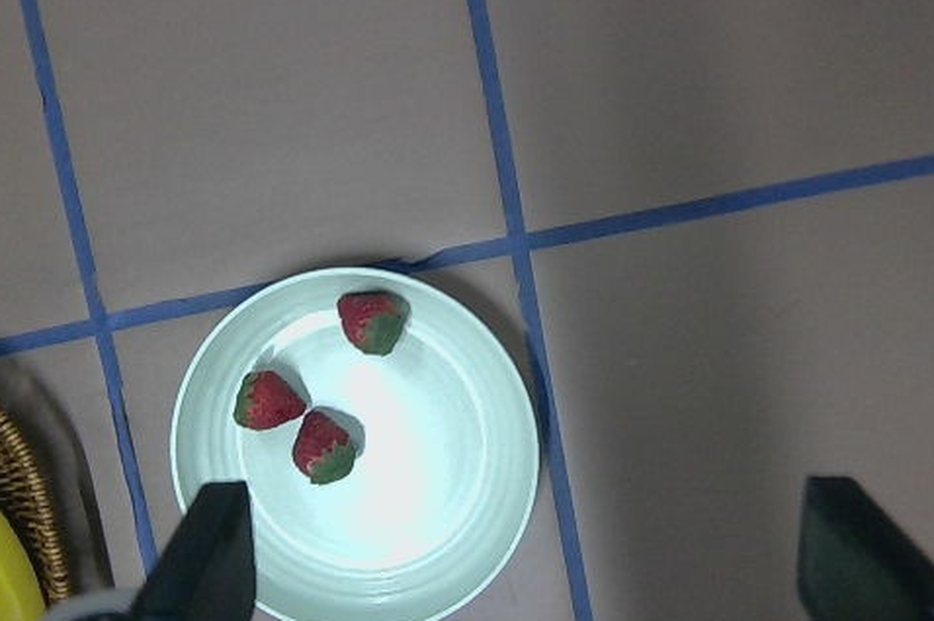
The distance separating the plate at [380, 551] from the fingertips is 0.37 metres.
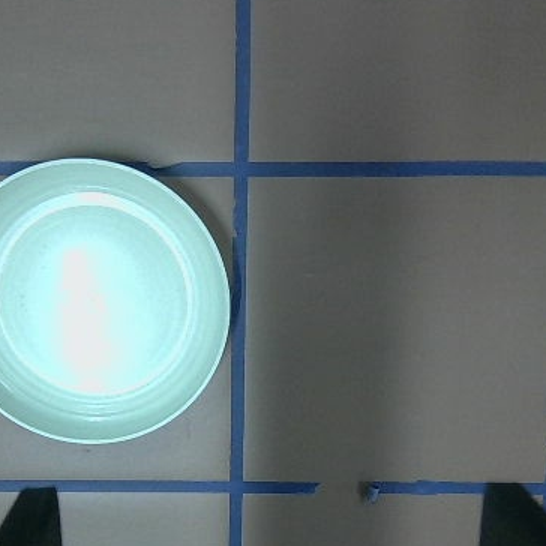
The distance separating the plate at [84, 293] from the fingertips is 0.35 metres.
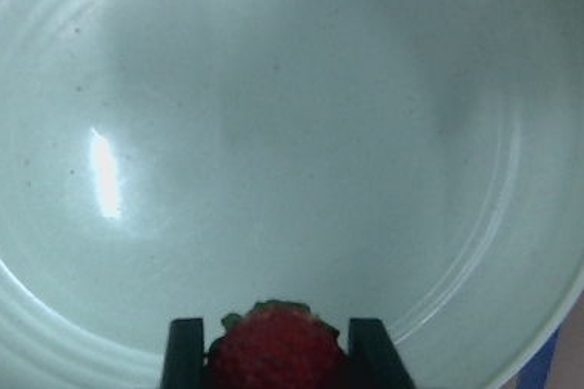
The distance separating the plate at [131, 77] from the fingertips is 0.08 metres.
